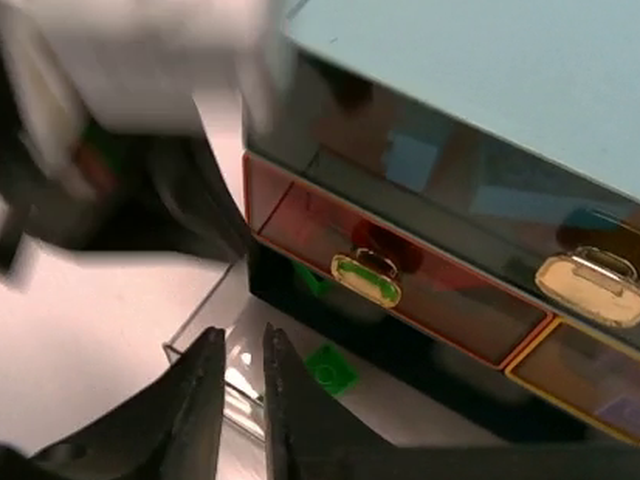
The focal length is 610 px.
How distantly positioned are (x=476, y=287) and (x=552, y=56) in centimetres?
10.3

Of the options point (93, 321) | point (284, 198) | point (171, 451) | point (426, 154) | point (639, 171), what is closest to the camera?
point (171, 451)

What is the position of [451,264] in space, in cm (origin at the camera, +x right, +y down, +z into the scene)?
(6.0, 1.1, 28.4)

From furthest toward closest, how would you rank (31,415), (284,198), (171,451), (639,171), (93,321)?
(93,321) → (31,415) → (284,198) → (639,171) → (171,451)

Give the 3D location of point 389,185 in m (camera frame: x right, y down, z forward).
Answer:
(0.029, -0.023, 0.266)

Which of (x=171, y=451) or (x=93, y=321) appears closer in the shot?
(x=171, y=451)

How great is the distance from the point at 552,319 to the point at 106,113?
0.211m

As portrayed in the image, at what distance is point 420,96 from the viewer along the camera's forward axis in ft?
0.732

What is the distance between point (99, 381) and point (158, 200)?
222 millimetres

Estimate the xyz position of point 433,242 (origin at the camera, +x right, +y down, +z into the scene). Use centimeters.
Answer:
(5.1, 0.1, 27.9)

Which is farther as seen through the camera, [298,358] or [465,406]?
[465,406]

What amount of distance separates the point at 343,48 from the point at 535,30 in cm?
7.8

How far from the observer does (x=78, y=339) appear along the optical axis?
402 millimetres

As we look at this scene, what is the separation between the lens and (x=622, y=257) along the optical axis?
22.9 centimetres

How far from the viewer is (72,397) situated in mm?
380

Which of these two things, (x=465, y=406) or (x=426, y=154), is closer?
(x=426, y=154)

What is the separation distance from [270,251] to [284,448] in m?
0.311

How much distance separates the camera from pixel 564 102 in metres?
0.228

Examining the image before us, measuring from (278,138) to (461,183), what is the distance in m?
0.086

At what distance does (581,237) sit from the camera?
0.231m

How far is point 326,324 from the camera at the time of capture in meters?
0.422

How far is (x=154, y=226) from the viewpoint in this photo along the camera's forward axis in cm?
23.1

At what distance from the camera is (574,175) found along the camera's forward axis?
0.700 ft
